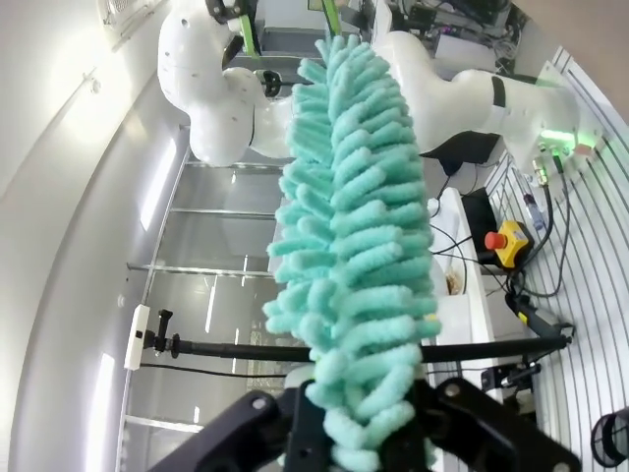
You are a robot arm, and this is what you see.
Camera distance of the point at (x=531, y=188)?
23.9 in.
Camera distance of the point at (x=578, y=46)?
13.1 in.
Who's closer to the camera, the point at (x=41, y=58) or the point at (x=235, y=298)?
The point at (x=41, y=58).
